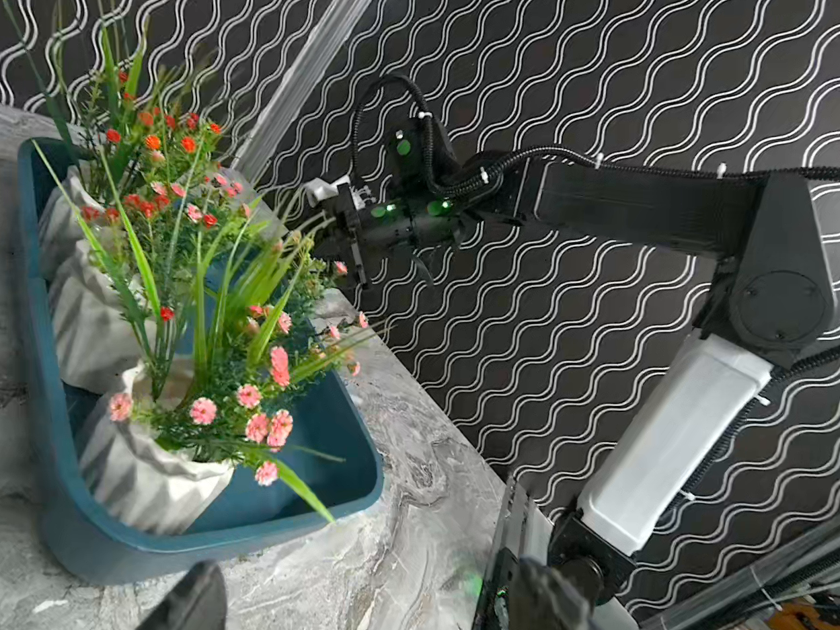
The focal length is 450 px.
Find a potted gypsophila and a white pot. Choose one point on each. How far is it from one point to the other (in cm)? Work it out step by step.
Potted gypsophila: pixel (184, 278), depth ≈ 26.7 cm
White pot: pixel (153, 487), depth ≈ 24.2 cm
Gap in the image plane ≈ 10.9 cm
Depth gap = 26.7 − 24.2 = 2.5 cm
Straight-line distance = √(gap in the image plane² + depth gap²) = √(10.9² + 2.5²) = 11.2 cm
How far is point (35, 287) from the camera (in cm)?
26.9
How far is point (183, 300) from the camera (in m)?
0.263
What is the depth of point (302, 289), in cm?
28.8
